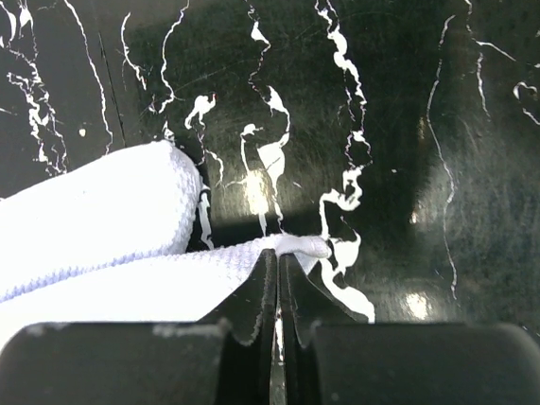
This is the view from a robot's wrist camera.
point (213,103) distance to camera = 200 mm
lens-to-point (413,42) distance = 165 mm
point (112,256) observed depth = 215 mm
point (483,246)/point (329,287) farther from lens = point (329,287)
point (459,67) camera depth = 162 mm
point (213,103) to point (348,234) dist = 99 mm
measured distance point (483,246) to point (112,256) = 198 mm
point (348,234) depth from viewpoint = 191 mm
